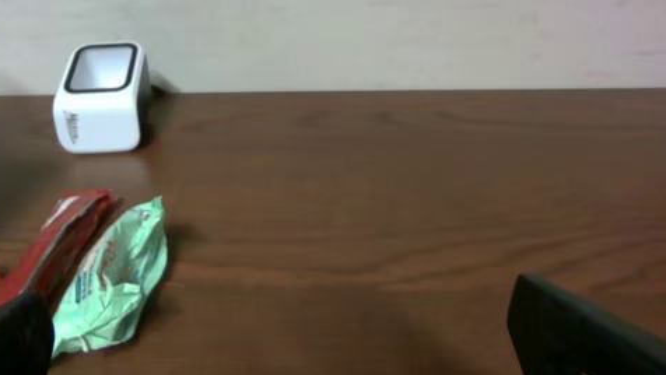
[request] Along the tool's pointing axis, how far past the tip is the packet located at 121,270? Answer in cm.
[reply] 16.0
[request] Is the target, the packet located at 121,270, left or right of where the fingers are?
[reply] left
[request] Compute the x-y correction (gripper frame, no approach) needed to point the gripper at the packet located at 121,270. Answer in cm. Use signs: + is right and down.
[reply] (-9.6, 11.3)
